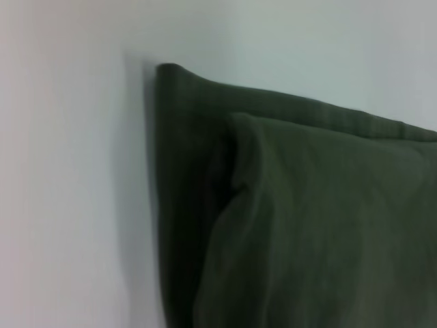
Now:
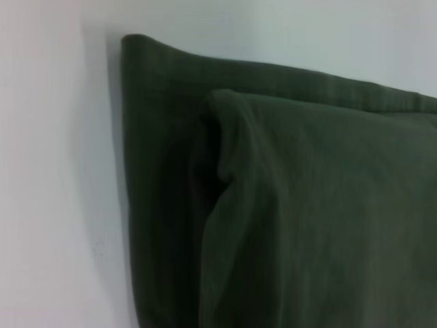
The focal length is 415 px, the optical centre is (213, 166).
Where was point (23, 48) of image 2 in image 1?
[78, 69]
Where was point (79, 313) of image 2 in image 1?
[111, 294]
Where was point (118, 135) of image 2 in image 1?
[148, 145]
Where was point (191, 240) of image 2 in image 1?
[204, 239]
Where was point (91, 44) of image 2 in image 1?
[130, 69]
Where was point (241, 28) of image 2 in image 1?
[250, 61]
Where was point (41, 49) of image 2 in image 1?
[92, 71]
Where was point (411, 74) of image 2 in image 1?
[395, 107]
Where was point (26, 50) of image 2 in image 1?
[80, 71]
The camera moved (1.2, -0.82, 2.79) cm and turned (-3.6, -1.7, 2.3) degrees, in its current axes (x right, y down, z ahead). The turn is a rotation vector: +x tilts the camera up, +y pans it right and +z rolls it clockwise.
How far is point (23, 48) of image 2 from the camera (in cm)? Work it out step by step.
Same point in image 1: (78, 69)
Lens distortion: small
Corrected for the turn = (78, 69) rotated by (3.6, 1.7, -2.3) degrees = (85, 47)
Shift in x = 85 - 23 = 62 px
Pixels from centre = 85 - 213 = -128 px
Depth = (focal length × move right - pixels from centre × move ahead) / shift = (415 × 1.2 - (-128) × 2.79) / 62 = (498 - (-357.12)) / 62 = 855.12 / 62 = 13.8 cm
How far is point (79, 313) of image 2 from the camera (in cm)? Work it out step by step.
Same point in image 1: (111, 294)
Lens distortion: small
Corrected for the turn = (111, 294) rotated by (3.6, 1.7, -2.3) degrees = (130, 269)
Shift in x = 130 - 79 = 51 px
Pixels from centre = 130 - 213 = -83 px
Depth = (focal length × move right - pixels from centre × move ahead) / shift = (415 × 1.2 - (-83) × 2.79) / 51 = (498 - (-231.57)) / 51 = 729.57 / 51 = 14.3 cm
